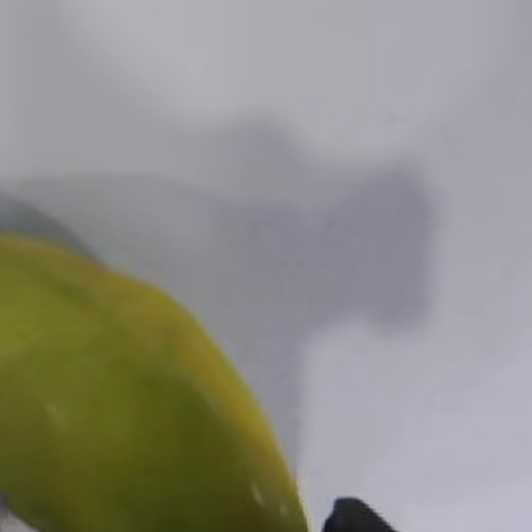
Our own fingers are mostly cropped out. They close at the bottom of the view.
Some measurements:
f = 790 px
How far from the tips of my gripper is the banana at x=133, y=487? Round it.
3 cm
